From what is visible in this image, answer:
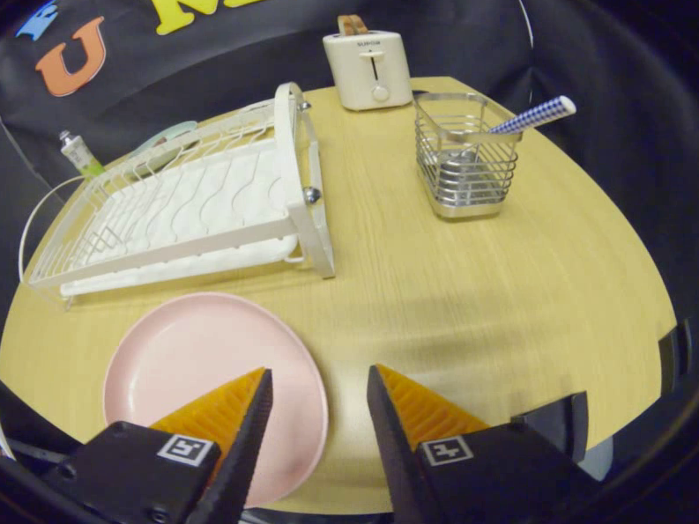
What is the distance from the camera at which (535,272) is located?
191 mm

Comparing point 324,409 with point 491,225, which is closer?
point 324,409

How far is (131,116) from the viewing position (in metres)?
0.541

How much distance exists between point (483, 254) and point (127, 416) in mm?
337

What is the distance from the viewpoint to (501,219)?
0.753 ft

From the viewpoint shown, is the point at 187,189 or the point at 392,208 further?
the point at 187,189

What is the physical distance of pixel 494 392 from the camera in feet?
0.470

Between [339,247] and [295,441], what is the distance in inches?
6.80

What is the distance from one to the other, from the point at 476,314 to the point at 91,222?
597 millimetres

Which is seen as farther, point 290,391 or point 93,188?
point 93,188

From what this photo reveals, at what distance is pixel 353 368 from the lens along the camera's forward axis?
0.555 ft

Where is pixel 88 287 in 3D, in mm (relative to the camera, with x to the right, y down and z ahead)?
(-293, 34, 217)

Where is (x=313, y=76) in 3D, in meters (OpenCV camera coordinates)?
(-0.081, -0.561, 0.585)

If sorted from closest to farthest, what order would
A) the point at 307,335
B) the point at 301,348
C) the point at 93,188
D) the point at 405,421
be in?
the point at 405,421 → the point at 301,348 → the point at 307,335 → the point at 93,188

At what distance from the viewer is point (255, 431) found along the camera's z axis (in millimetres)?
86

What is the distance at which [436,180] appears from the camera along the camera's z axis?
213 millimetres

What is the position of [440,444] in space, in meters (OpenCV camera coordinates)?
(0.030, 0.064, 0.066)

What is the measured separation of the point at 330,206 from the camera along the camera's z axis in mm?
270

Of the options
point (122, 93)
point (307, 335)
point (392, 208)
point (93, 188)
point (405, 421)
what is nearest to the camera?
point (405, 421)

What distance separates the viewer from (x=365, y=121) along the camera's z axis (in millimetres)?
390

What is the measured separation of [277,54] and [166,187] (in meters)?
0.520

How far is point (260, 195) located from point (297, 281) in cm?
13.5

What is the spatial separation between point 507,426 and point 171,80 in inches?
36.72
